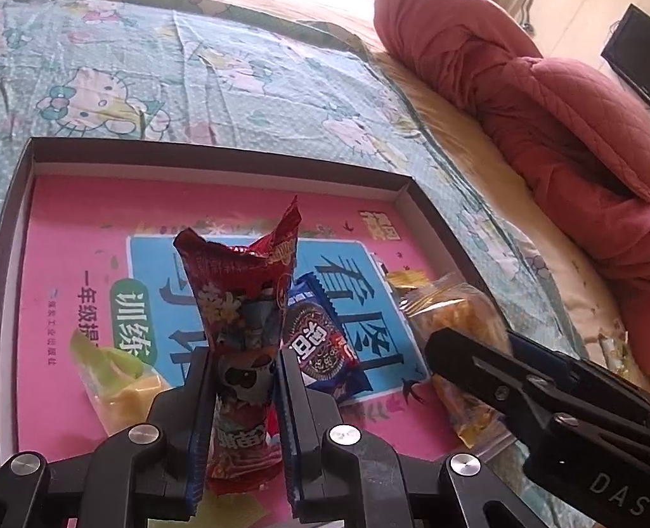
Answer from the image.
**Which one is closer up, the spot at (410, 286) or the spot at (346, 414)?**
the spot at (346, 414)

**how far is it the spot at (223, 98) to the spot at (222, 465)
A rough figure will do.**
32 cm

**Could you estimate how far the spot at (217, 498) is from the camera? A rough figure will do.**
13 cm

**I'd like the distance from the camera to the spot at (222, 465). A rough figure will do.**
12 cm

**Pick the nearer of the spot at (321, 405) and the spot at (223, 98).**
the spot at (321, 405)

